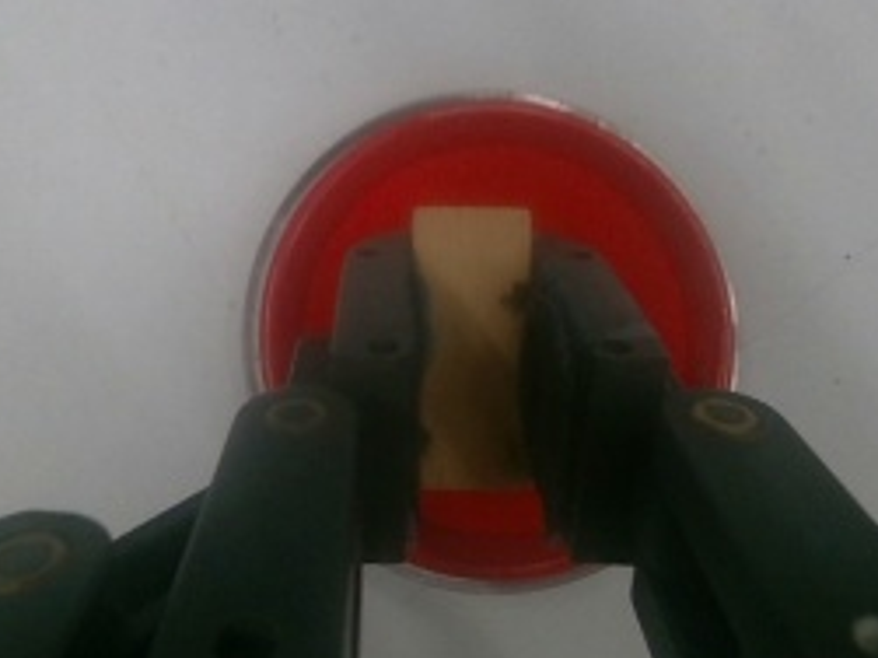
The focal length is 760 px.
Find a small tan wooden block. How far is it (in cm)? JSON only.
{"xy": [473, 365], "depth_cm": 9.7}
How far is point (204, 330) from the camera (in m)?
0.132
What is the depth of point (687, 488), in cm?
6.5
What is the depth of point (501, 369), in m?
0.097
